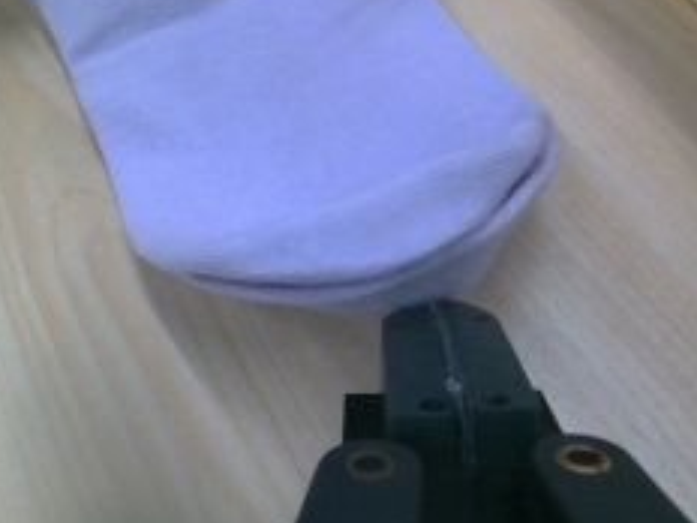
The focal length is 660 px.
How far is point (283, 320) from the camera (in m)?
0.129
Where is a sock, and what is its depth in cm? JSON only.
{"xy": [328, 148], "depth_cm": 12.9}
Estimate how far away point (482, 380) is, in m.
0.080
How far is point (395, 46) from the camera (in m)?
0.144
